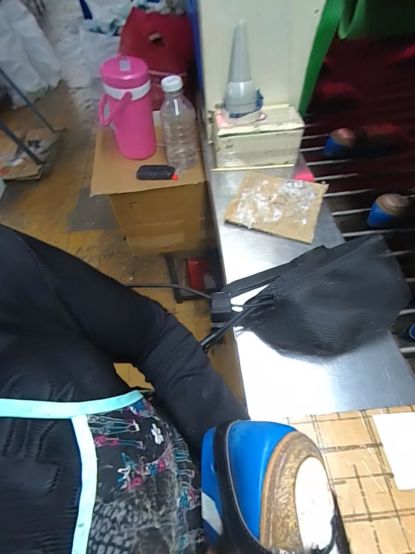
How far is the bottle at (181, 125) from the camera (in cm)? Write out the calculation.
Opposite edges: (172, 75), (186, 170)
Physical span: about 26.1 cm
Span in pixels = sqrt((186 - 172)^2 + (170 - 75)^2) = 96 px
Focal length: about 280 px
Distance from the camera = focal length * physical span / span in pixels = 280 * 26.1 / 96 = 76.1 cm
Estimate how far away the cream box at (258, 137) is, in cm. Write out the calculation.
Opposite edges: (212, 137), (302, 137)
Physical span: about 21.4 cm
Span in pixels = 302 - 212 = 90 px
Distance from the camera = focal length * physical span / span in pixels = 280 * 21.4 / 90 = 66.6 cm
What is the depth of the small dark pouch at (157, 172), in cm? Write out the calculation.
Opposite edges: (136, 173), (178, 174)
Physical span: about 12.1 cm
Span in pixels = sqrt((178 - 136)^2 + (174 - 173)^2) = 42 px
Distance from the camera = focal length * physical span / span in pixels = 280 * 12.1 / 42 = 80.7 cm
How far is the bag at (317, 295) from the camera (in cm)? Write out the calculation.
Opposite edges: (204, 351), (401, 270)
Physical span: about 30.8 cm
Span in pixels = sqrt((401 - 204)^2 + (351 - 270)^2) = 213 px
Distance from the camera = focal length * physical span / span in pixels = 280 * 30.8 / 213 = 40.5 cm
